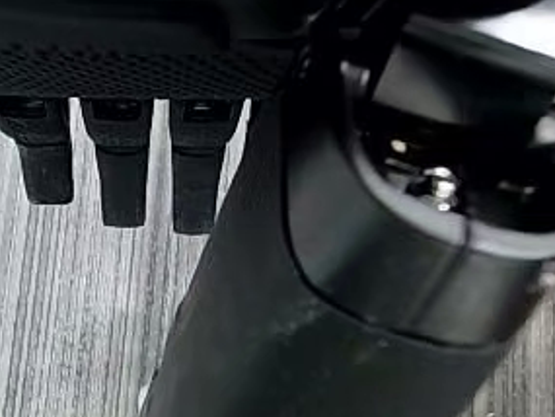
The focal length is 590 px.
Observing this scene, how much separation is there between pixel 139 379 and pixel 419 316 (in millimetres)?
554

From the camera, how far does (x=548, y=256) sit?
5.6 centimetres

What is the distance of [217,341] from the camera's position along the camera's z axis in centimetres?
6.8

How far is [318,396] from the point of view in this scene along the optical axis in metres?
0.063

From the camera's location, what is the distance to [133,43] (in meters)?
0.065

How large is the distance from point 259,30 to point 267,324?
30 millimetres

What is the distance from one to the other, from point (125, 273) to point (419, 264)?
55.4cm

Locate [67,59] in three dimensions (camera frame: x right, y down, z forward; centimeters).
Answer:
(-2.6, -1.9, 7.0)

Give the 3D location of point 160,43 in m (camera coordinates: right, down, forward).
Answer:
(-0.013, -0.018, 0.064)

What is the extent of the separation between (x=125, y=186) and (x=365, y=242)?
123 millimetres

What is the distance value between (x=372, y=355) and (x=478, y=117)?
0.98 inches

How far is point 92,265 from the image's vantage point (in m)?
0.573

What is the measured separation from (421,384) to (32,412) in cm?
56.8

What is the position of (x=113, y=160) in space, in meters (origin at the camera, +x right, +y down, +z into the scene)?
(-0.042, -0.013, 0.148)

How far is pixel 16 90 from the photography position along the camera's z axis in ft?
0.274

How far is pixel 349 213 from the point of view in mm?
53

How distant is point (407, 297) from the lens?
55 millimetres

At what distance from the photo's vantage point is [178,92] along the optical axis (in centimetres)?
8.0
